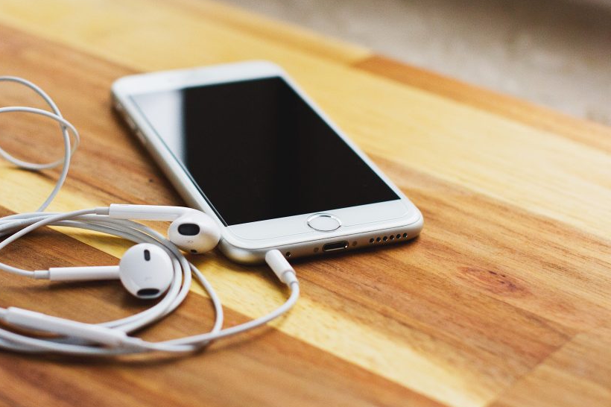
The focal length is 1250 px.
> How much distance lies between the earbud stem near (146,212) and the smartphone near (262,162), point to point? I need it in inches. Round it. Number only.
2
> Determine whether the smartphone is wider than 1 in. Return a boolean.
True
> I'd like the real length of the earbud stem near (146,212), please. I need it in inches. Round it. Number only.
1
